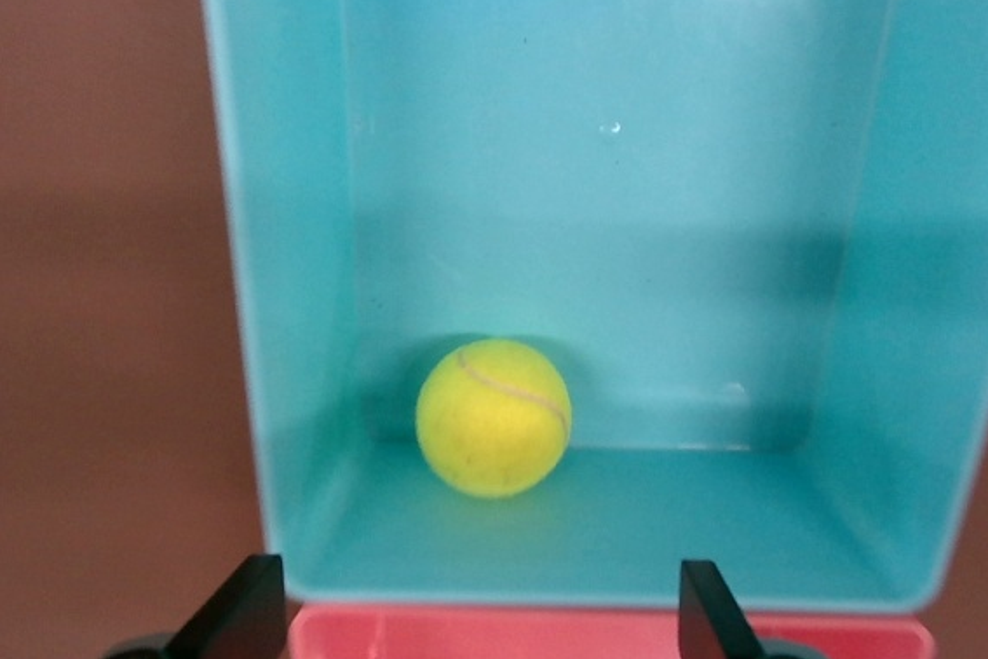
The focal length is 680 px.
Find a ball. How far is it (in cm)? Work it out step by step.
Position in the image: (494, 417)
Opposite edges: (494, 339), (494, 497)
Apparent size = 497 - 339 = 158 px
True size ≈ 6.6 cm
Depth = focal length × true size / apparent size = 680 × 6.6 / 158 = 28.4 cm
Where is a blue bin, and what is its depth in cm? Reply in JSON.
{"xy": [283, 257], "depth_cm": 22.4}
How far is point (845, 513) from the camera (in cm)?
28.9
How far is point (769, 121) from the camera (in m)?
0.274
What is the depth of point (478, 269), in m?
0.291
